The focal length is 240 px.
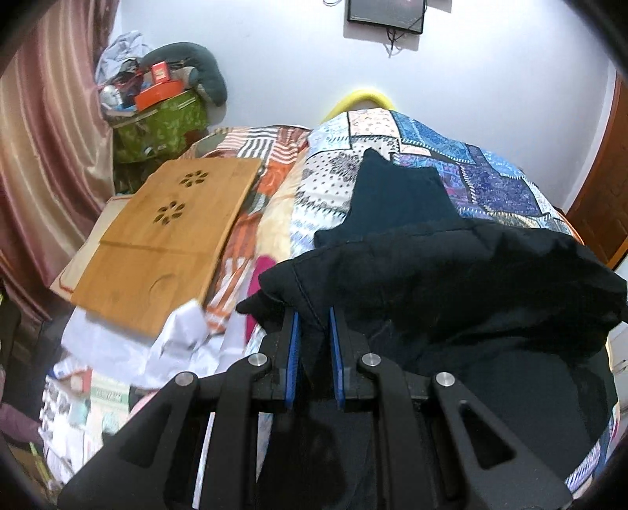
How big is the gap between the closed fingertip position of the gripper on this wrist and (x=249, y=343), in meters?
0.156

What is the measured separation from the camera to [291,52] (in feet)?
3.271

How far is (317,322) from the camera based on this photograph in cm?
11.8

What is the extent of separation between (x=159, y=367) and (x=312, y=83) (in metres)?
1.452

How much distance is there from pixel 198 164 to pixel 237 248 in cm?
34.1

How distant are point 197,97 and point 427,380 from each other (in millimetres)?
1598

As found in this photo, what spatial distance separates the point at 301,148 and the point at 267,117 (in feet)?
2.564

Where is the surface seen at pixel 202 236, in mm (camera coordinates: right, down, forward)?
(-213, -32, 424)

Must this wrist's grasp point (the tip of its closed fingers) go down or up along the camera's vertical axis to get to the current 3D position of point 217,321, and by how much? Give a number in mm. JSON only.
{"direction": "down", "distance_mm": 78}

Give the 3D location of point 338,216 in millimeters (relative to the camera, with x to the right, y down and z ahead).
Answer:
(44, -69, 451)

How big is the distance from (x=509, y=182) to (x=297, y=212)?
58.8cm

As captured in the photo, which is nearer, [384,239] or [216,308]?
[384,239]

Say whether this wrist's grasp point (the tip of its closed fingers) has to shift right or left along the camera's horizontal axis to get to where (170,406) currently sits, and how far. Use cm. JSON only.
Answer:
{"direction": "left", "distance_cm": 4.4}

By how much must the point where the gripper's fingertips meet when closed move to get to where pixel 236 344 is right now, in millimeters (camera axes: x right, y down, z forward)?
(-103, 86, 161)

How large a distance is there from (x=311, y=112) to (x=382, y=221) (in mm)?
1198

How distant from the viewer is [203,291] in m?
0.352

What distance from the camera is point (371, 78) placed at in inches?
42.56

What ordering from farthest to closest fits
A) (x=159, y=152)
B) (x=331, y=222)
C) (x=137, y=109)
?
(x=159, y=152) > (x=137, y=109) > (x=331, y=222)

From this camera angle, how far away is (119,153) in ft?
3.236

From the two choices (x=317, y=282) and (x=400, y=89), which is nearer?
(x=317, y=282)

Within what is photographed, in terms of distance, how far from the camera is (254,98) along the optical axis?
122.2 cm

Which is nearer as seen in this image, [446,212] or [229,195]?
[446,212]

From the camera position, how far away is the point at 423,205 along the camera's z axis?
41.9 centimetres

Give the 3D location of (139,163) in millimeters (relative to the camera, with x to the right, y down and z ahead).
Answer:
(-1054, -537, 1091)

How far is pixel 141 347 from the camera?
0.344 metres

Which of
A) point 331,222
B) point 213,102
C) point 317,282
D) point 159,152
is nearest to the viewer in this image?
point 317,282

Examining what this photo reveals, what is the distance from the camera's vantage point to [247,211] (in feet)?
1.859
